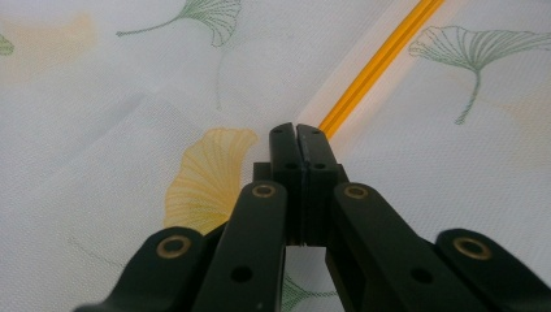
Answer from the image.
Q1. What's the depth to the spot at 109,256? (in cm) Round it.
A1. 10

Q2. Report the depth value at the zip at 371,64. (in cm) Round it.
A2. 13

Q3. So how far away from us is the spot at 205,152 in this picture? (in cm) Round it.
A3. 12

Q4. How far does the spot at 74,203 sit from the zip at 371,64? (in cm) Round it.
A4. 14

